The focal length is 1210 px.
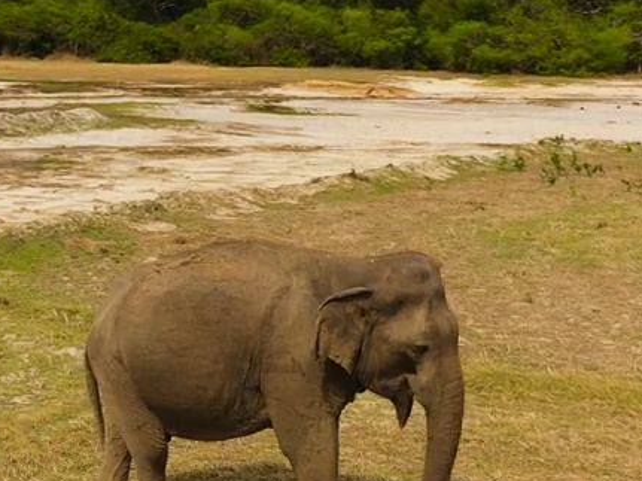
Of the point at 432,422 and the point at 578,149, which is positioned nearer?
the point at 432,422

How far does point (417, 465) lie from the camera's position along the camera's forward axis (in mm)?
9834

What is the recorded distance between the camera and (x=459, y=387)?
276 inches

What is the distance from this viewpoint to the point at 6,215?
20.4m

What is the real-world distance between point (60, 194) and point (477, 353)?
39.3 ft

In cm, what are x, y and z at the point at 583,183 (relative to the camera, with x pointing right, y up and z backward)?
(578, 121, -2777)

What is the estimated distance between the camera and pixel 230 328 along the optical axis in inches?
285

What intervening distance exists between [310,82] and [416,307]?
2194 inches

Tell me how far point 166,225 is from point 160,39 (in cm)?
5559

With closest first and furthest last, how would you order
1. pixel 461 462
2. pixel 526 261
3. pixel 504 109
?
pixel 461 462
pixel 526 261
pixel 504 109

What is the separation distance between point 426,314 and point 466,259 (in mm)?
12026

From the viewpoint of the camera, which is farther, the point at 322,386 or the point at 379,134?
the point at 379,134

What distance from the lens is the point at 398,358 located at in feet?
23.2

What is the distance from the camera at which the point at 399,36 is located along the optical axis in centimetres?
7734

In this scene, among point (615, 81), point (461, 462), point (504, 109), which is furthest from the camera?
point (615, 81)

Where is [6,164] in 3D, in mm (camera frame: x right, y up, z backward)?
(-7143, 1729, -27332)

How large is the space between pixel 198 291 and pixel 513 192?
19.7 m

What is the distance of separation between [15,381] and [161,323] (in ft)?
16.2

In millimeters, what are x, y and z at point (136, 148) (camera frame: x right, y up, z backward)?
(-4820, 2390, -31605)

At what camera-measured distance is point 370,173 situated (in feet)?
90.9

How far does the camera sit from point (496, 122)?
149 feet

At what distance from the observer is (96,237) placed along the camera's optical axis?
19.1 meters

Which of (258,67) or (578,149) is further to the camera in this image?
(258,67)
